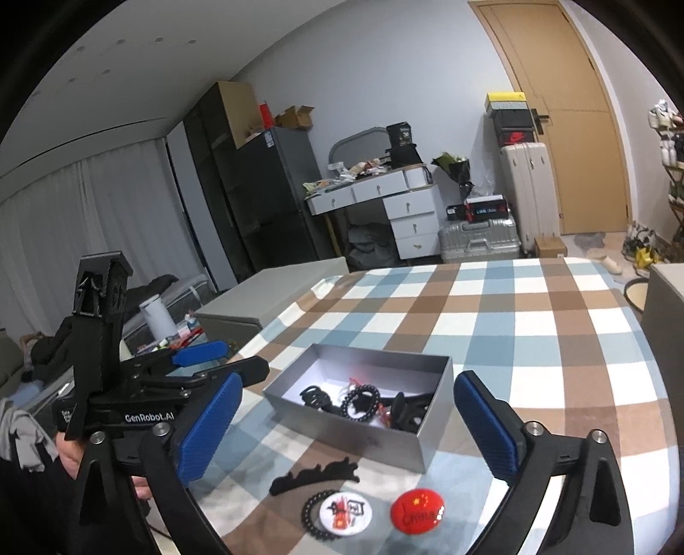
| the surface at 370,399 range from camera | 28.1 cm |
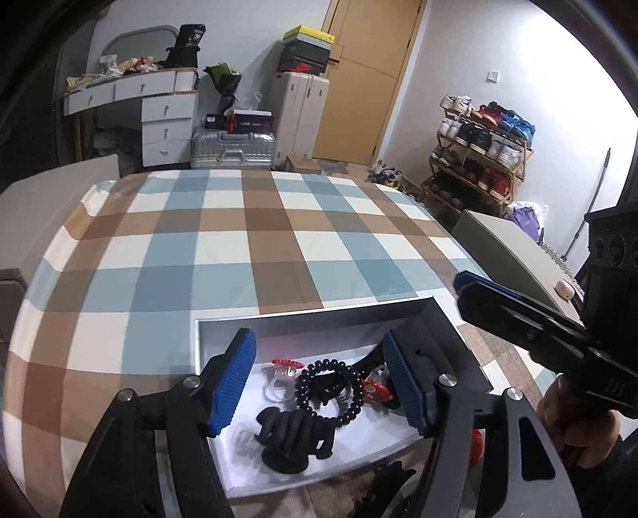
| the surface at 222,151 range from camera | 113.2 cm |
